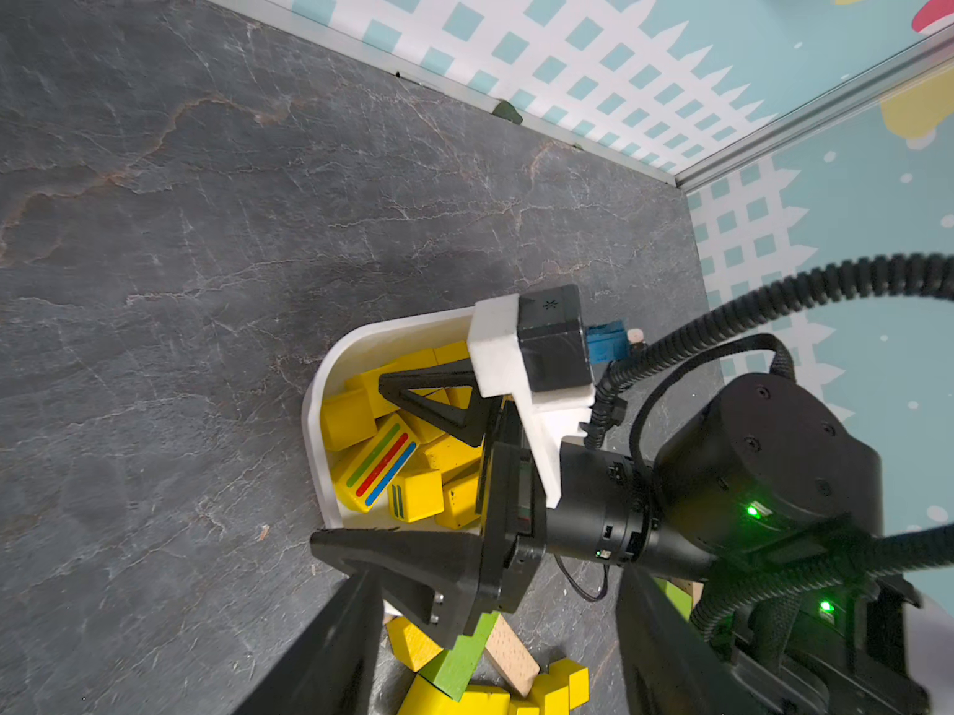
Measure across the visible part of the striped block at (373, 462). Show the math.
Real size ≈ 3.2 cm
Opposite edges: (355, 447), (393, 479)
Apparent size = √((393 − 355)² + (479 − 447)²) = 50 px
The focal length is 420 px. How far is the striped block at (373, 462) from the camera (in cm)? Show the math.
Depth = focal length × real size / apparent size = 420 × 3.2 / 50 = 26.9 cm
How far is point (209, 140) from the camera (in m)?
0.268
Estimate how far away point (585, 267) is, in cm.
51.0
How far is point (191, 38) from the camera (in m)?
0.271
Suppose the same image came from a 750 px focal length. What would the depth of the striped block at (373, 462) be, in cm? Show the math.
Depth = focal length × real size / apparent size = 750 × 3.2 / 50 = 48.0 cm
